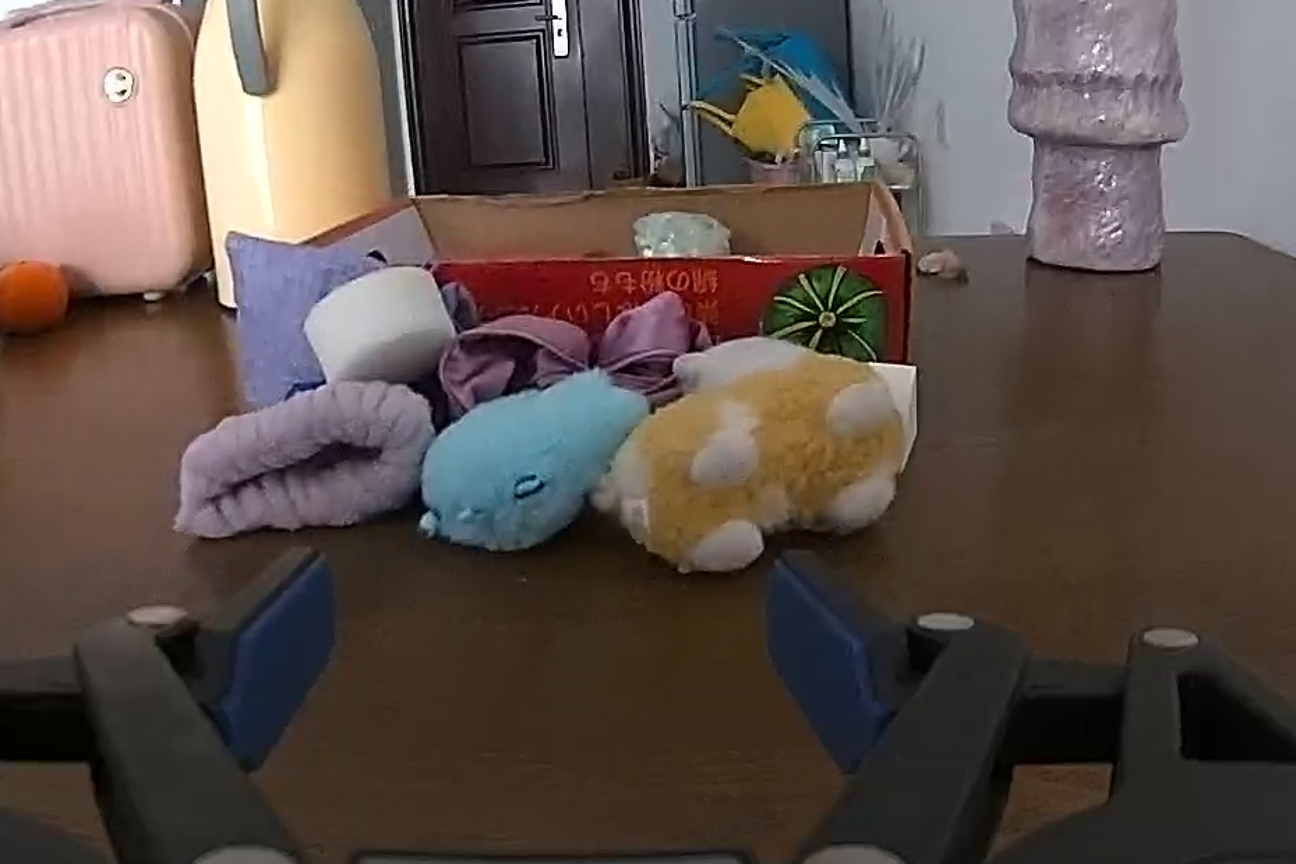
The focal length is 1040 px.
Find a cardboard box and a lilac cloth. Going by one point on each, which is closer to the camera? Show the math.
Cardboard box: pixel (554, 265), depth ≈ 48.6 cm
Lilac cloth: pixel (338, 454), depth ≈ 39.3 cm
Comparison: 39.3 < 48.6
Closer to the camera: lilac cloth
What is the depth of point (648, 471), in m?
0.330
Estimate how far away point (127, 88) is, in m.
0.744
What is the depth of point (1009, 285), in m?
0.659
